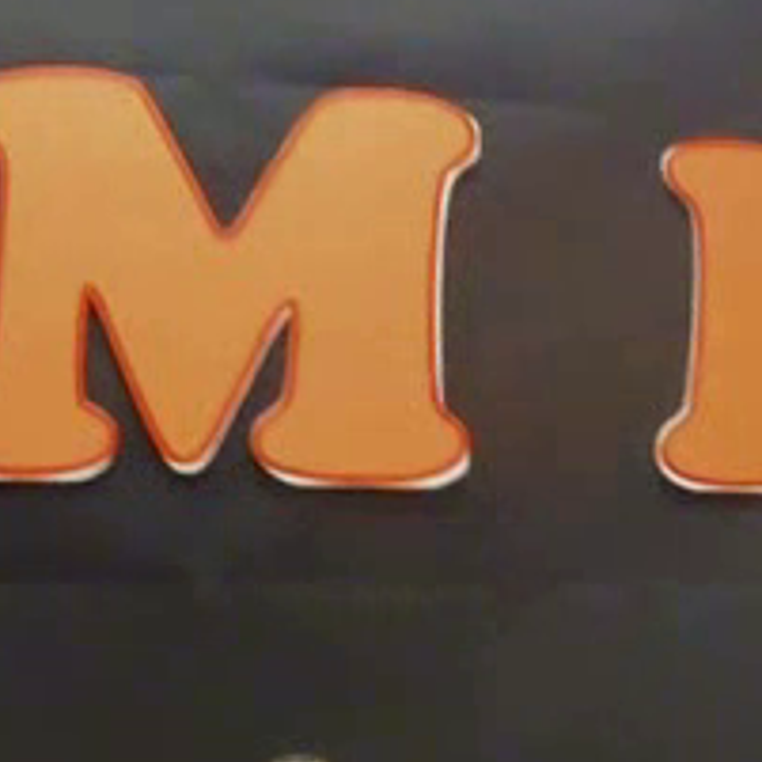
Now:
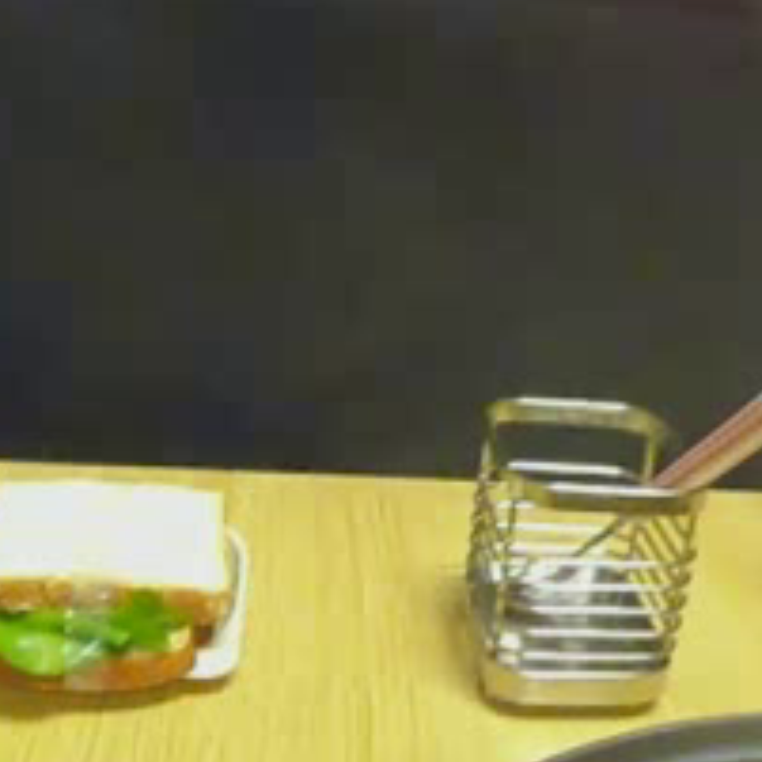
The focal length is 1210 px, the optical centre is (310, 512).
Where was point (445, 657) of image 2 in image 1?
out of view
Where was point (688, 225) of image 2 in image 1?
[144, 753]
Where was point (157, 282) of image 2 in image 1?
out of view
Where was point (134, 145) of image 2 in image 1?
out of view
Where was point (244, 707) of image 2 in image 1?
out of view
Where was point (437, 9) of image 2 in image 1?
out of view
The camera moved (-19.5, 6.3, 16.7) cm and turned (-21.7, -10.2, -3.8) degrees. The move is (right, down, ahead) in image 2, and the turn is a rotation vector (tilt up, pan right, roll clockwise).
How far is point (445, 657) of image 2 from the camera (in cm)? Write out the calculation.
In image 1: out of view, so can't triangulate
Estimated depth ~ 49.5 cm
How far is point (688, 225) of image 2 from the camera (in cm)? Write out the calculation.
In image 1: (144, 753)
Lens distortion: too large to triangulate
Estimated depth ~ 68.8 cm
